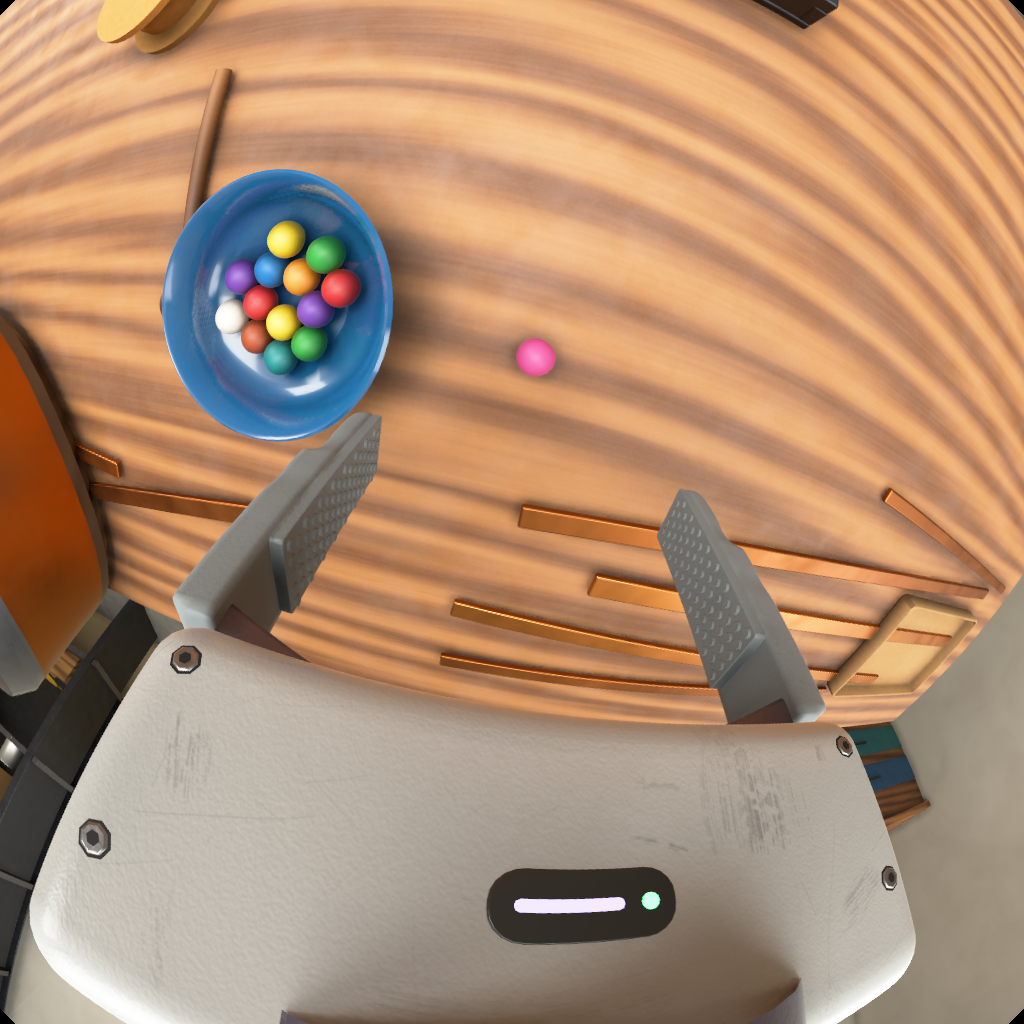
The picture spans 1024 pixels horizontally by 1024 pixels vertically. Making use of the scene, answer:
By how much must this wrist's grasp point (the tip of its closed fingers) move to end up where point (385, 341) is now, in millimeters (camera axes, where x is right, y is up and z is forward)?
(-66, 70, 41)

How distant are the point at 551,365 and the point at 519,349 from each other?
2.0 centimetres

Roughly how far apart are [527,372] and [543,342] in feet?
0.062

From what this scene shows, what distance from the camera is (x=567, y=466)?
0.276m

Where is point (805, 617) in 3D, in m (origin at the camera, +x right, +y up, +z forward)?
(0.283, -0.102, 0.339)

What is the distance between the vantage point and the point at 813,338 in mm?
215

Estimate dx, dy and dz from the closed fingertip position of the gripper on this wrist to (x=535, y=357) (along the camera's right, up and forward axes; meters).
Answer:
(0.006, 0.071, 0.073)

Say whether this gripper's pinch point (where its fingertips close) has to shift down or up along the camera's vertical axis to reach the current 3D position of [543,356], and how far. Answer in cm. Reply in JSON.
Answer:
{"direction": "up", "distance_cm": 7.2}

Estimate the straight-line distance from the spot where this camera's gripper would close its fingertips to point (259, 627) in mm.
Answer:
101

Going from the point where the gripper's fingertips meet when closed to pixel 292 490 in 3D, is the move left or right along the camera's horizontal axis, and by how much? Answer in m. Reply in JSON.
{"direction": "left", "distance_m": 0.056}

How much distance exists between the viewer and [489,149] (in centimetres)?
17.3

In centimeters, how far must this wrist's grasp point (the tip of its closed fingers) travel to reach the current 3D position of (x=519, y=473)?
13.5

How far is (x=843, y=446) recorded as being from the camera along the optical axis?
253mm

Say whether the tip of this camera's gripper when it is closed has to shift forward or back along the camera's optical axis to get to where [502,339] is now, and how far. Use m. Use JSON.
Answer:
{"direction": "forward", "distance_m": 0.088}

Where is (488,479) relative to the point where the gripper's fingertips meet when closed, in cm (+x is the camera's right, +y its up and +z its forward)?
(-2.2, 1.0, 13.8)

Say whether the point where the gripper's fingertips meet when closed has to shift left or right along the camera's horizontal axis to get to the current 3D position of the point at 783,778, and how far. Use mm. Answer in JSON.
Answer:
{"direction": "right", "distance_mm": 31}

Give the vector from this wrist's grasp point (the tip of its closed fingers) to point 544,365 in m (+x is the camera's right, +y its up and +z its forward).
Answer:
(0.011, 0.068, 0.076)

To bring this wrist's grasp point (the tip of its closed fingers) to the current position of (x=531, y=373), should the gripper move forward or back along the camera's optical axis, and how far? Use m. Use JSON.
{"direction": "forward", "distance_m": 0.080}

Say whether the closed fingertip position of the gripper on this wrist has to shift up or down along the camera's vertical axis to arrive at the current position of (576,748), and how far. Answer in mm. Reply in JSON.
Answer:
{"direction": "down", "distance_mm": 38}

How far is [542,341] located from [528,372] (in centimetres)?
1.9
